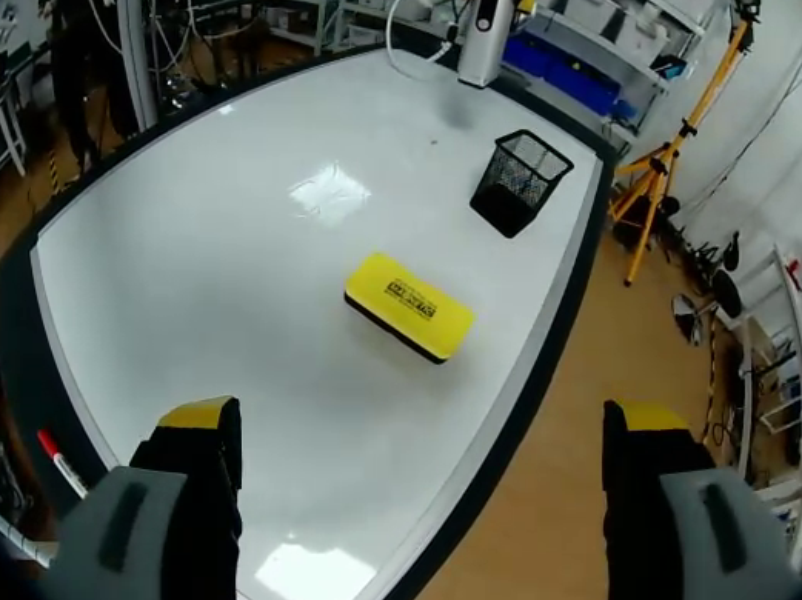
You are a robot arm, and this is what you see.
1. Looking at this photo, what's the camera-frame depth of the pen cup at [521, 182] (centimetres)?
Roughly 33.0 cm from the viewpoint.
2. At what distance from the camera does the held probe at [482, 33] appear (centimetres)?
The held probe at [482, 33] sits about 30.9 cm away.
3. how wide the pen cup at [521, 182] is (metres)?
I'd say 0.075 m.
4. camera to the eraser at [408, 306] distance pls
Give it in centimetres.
Approximately 26.7 cm.
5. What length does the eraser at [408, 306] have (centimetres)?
About 10.9 cm, I think.
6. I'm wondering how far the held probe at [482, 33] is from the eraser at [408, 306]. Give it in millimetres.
Just about 323 mm.
